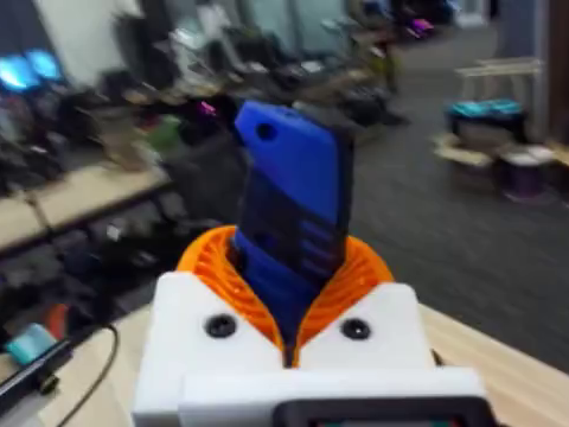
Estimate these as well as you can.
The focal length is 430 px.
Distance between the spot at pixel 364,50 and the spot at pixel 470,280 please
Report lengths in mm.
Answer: 3276 mm
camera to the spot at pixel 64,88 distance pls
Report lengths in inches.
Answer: 190.9 in
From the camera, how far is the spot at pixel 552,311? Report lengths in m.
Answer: 1.859 m
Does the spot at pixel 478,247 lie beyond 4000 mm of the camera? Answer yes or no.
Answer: no
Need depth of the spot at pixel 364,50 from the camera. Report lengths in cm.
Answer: 466.2 cm
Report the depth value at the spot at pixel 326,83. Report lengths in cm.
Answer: 415.2 cm
